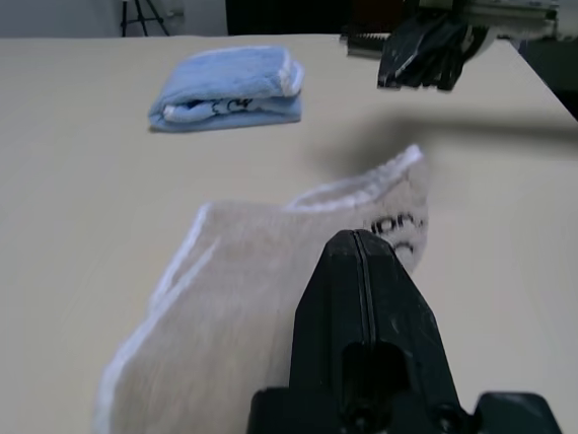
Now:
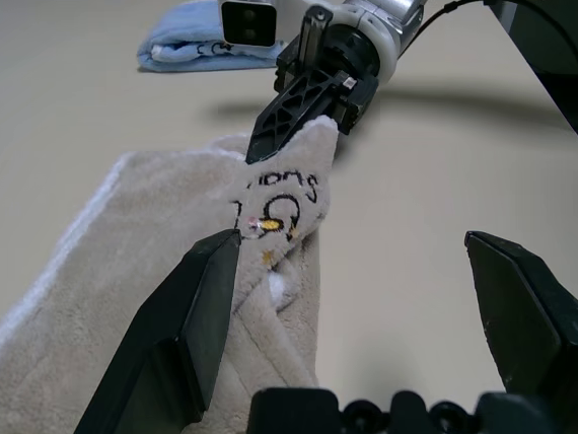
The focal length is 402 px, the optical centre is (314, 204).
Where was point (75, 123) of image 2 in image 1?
[87, 197]
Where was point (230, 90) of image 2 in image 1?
[248, 151]
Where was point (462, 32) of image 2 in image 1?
[485, 70]
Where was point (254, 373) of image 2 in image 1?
out of view
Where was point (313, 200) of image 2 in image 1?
moved
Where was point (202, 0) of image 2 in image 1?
[213, 51]
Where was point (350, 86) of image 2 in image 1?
moved
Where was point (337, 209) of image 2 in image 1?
hidden
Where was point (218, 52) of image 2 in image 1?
[234, 109]
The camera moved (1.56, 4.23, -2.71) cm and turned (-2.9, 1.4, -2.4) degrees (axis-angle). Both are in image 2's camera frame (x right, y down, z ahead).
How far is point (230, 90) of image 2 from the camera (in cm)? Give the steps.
In image 1: (248, 151)
Lens distortion: small
With the camera's turn undone = (248, 151) rotated by (2.9, -1.4, 2.4) degrees = (240, 127)
Parallax in y = 127 - 90 = 37 px
Pixels from centre = 127 - 204 = -77 px
Depth = (focal length · move down - pixels from centre · move ahead) / parallax = (402 · 4.23 - (-77) · (-2.71)) / 37 = (1700.46 - 208.67) / 37 = 1491.79 / 37 = 40.3 cm
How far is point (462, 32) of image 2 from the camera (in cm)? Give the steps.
In image 1: (485, 70)
Lens distortion: small
With the camera's turn undone = (485, 70) rotated by (2.9, -1.4, 2.4) degrees = (482, 56)
Parallax in y = 56 - 32 = 24 px
Pixels from centre = 56 - 204 = -148 px
Depth = (focal length · move down - pixels from centre · move ahead) / parallax = (402 · 4.23 - (-148) · (-2.71)) / 24 = (1700.46 - 401.08) / 24 = 1299.38 / 24 = 54.1 cm
